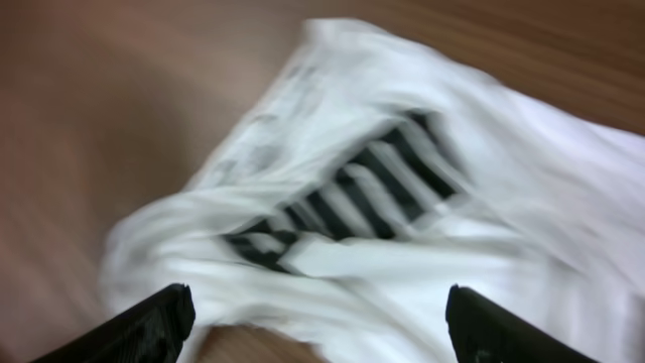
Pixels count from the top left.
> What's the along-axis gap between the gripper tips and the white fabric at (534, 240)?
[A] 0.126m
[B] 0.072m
A
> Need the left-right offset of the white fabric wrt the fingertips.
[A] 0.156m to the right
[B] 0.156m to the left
A
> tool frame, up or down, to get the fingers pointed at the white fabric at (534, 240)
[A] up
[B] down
B
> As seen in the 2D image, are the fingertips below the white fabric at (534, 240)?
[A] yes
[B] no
A
